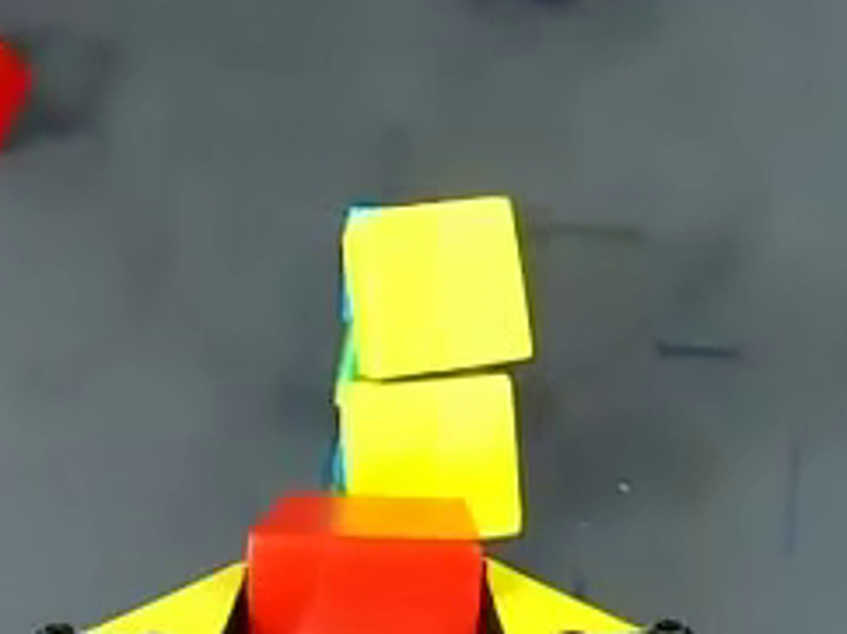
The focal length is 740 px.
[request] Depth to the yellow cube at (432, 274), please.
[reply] Roughly 131 millimeters.
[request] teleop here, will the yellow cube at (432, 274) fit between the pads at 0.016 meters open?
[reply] No.
